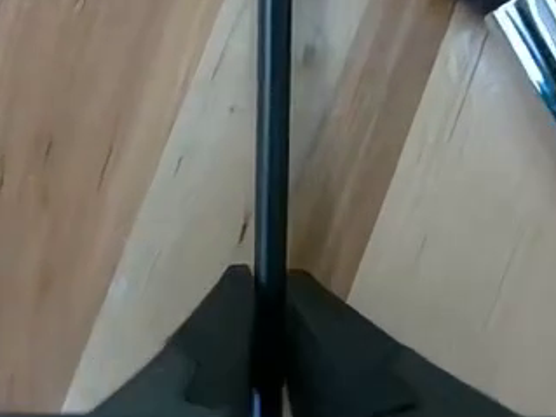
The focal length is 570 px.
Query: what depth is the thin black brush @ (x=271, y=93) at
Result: 89 mm
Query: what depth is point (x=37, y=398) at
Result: 90 mm
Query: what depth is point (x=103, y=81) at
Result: 88 mm
